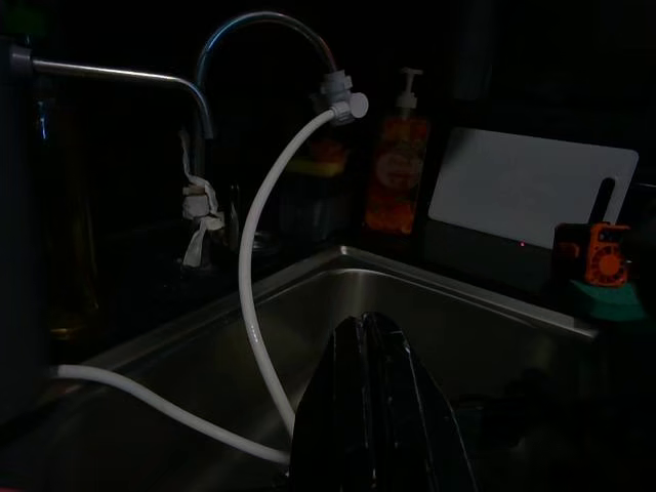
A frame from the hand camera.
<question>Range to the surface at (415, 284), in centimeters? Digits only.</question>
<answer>64.1</answer>
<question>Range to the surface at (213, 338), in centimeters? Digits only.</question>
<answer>47.0</answer>
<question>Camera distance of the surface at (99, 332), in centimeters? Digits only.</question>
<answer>39.6</answer>
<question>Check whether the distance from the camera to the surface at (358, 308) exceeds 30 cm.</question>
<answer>yes</answer>
